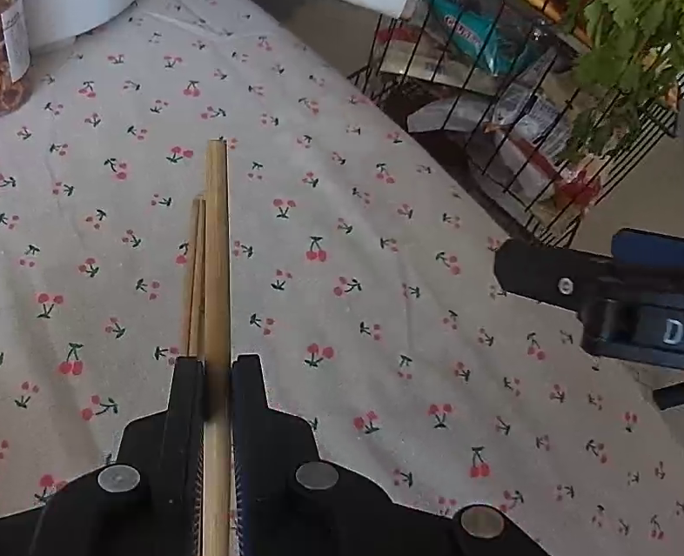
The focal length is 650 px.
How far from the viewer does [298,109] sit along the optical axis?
383mm

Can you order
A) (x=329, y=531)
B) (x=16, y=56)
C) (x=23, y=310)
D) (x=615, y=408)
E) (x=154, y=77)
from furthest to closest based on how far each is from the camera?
(x=154, y=77) → (x=615, y=408) → (x=16, y=56) → (x=23, y=310) → (x=329, y=531)

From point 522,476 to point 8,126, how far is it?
390 millimetres

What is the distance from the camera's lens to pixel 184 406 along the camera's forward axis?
8.9 centimetres

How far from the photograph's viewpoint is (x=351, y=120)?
0.391 metres

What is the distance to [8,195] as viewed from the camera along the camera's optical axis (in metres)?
0.273

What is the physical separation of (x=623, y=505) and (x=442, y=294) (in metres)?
0.186

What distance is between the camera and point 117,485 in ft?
0.218

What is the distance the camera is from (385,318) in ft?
1.025

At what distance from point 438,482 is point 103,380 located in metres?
0.180

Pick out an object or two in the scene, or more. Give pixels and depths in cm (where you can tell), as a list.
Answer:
- cherry-print tablecloth [27, 260]: 25.9 cm
- pale wooden chopstick [216, 251]

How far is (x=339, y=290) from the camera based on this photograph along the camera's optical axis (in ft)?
1.026

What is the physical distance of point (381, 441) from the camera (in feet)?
0.892

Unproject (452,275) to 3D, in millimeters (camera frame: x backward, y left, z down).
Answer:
(-341, -72, -1)

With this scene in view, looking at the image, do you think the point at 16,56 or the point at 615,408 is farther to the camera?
the point at 615,408

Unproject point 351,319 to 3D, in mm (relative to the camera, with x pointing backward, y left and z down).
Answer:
(-305, -5, 24)

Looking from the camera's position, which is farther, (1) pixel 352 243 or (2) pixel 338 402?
(1) pixel 352 243

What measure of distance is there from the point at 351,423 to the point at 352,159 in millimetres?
186
